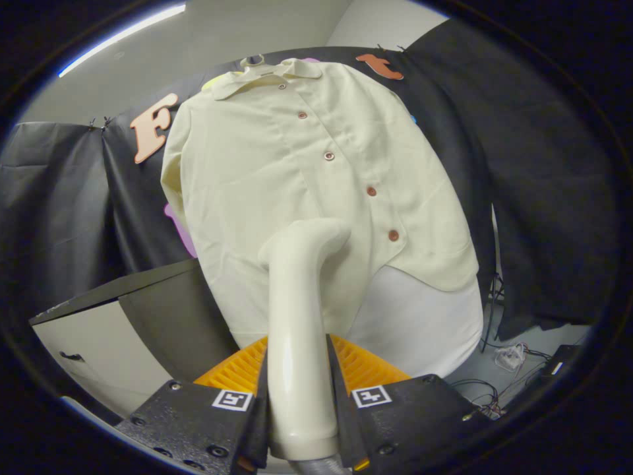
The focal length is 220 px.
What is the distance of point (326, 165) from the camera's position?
0.291 m

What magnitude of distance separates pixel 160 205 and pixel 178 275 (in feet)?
1.968

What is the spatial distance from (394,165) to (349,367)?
307 millimetres

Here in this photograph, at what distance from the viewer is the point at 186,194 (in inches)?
10.66

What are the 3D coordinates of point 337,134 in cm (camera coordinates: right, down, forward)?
(3.4, -18.4, 30.1)

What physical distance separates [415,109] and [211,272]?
0.948 metres

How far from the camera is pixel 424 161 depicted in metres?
0.295

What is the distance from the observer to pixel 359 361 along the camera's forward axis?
0.100m

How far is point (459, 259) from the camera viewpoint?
0.896ft

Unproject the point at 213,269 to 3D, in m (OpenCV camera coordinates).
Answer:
(-0.133, 0.047, 0.257)

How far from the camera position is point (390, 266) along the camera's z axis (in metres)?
0.279

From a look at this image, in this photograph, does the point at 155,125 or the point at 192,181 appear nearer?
the point at 192,181

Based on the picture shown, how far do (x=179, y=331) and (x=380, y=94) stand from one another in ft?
1.698

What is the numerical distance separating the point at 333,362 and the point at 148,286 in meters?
0.178

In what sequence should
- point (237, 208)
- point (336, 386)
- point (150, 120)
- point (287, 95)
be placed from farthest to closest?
1. point (150, 120)
2. point (287, 95)
3. point (237, 208)
4. point (336, 386)

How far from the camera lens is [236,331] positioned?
0.832 ft

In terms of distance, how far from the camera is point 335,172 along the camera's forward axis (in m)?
0.291

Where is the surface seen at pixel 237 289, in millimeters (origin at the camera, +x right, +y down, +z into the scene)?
(-101, 76, 256)

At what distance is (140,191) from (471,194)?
1.243 meters

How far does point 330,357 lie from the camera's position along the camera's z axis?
10.6 centimetres

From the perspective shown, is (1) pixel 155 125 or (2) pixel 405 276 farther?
(1) pixel 155 125

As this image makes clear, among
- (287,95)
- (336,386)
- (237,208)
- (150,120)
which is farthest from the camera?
(150,120)
